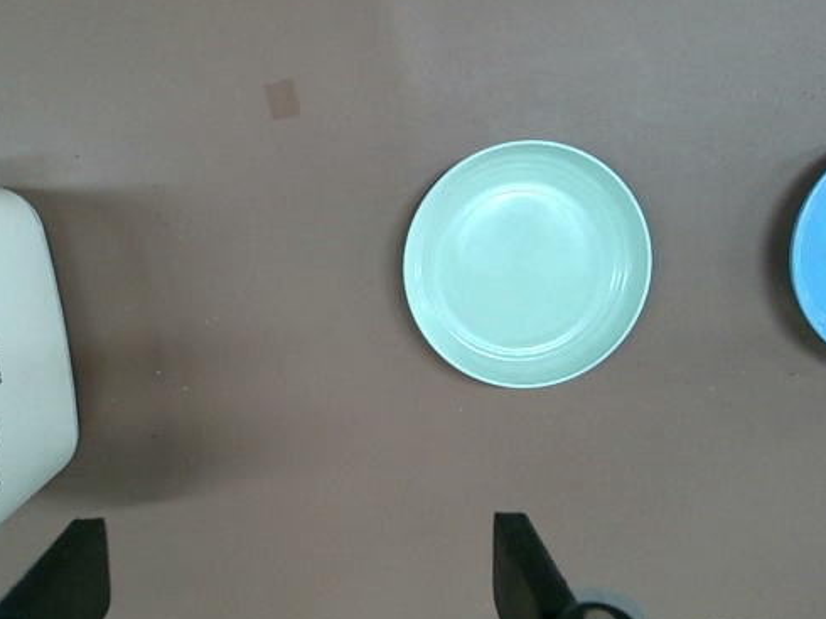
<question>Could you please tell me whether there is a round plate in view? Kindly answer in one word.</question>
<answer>Yes</answer>
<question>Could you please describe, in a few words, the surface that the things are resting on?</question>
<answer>A plain brownish-grey surface</answer>
<question>What is the Euclidean distance from the gripper fingertips to the mint-green plate at 528,263? Use centimeters. Tell me briefly.</question>
<answer>I'd put it at 41.4 centimetres.</answer>
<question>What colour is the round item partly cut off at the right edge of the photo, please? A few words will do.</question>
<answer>Blue</answer>
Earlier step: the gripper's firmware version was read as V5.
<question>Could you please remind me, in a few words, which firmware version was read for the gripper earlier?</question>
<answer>V5</answer>
